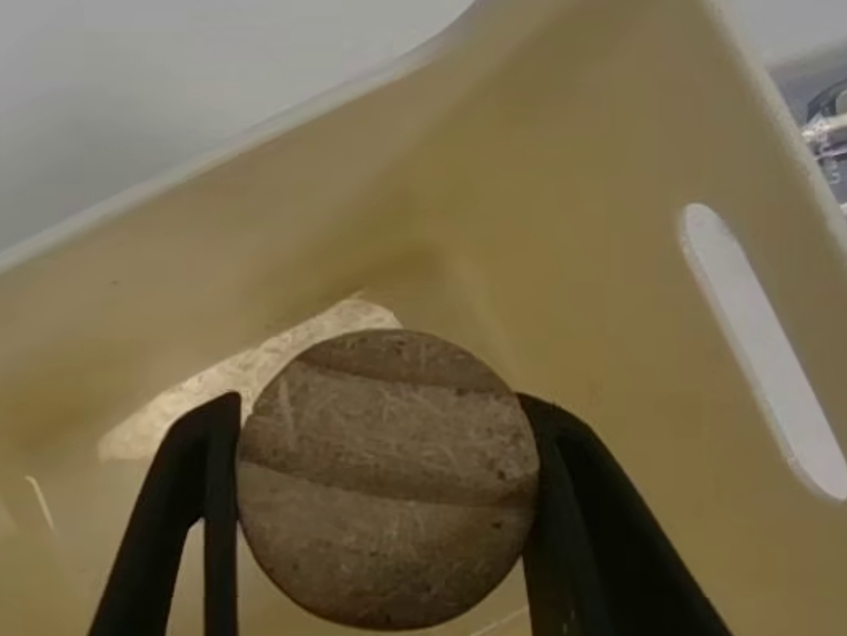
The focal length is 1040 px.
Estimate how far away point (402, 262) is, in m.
0.221
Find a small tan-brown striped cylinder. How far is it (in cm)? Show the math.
Pixel: (389, 478)
Opposite edges: (236, 479), (539, 479)
Size in pixels = 539 - 236 = 303 px
True size ≈ 3.2 cm
Distance = focal length · true size / size in pixels = 1040 · 3.2 / 303 = 11.0 cm
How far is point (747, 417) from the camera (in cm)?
13.6
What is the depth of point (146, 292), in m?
0.159
